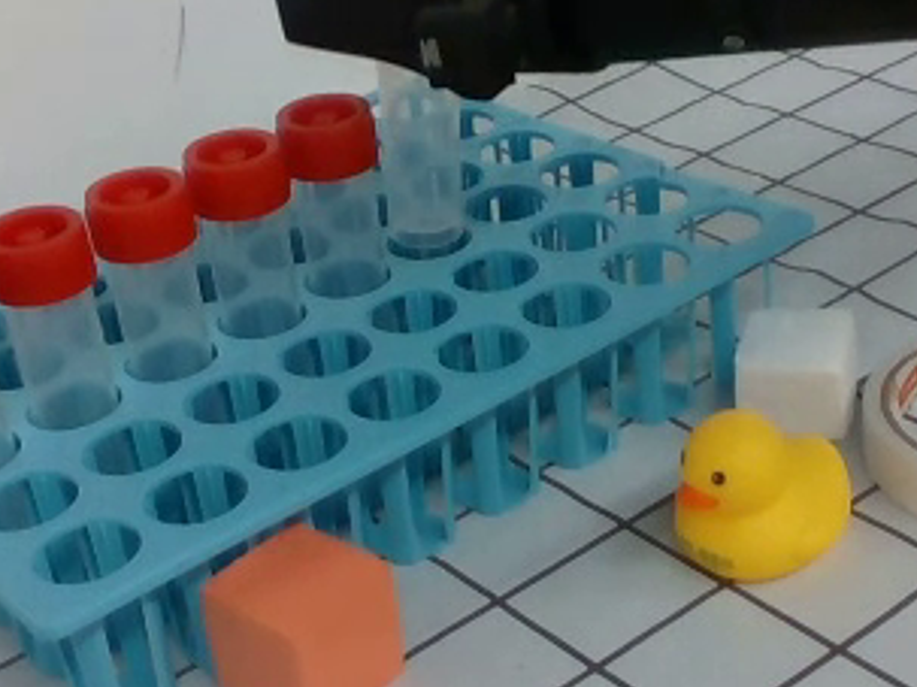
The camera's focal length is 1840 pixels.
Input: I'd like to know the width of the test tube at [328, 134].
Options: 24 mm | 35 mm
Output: 24 mm
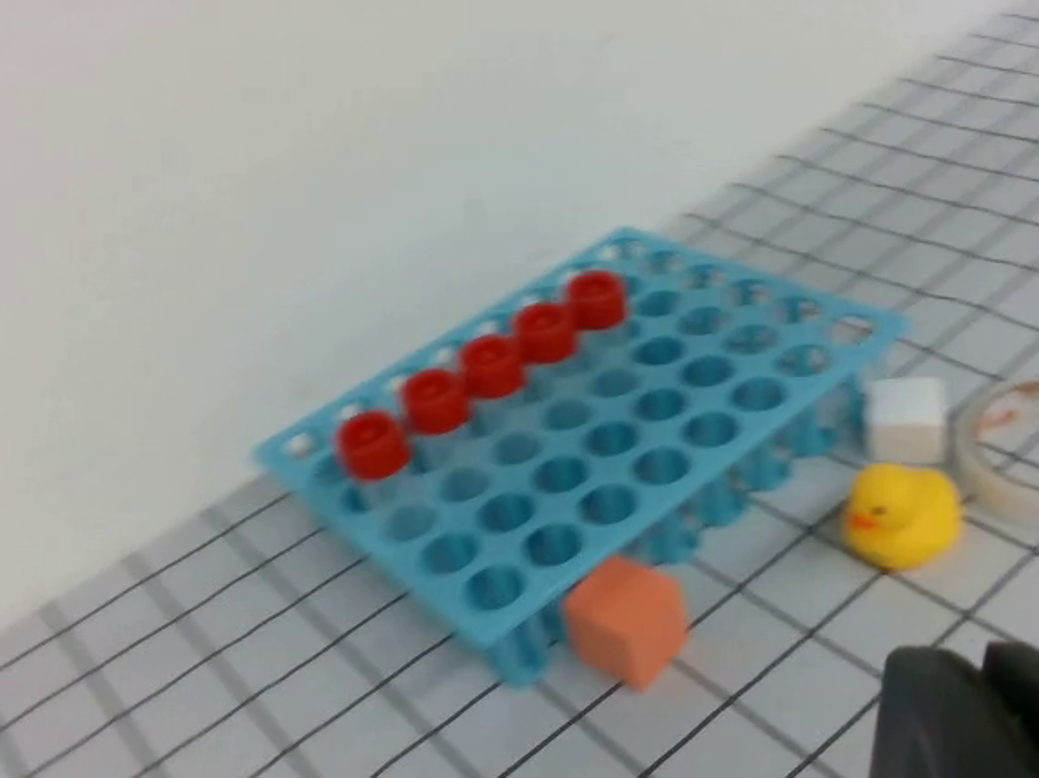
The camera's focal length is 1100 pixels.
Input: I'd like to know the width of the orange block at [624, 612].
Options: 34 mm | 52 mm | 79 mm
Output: 52 mm
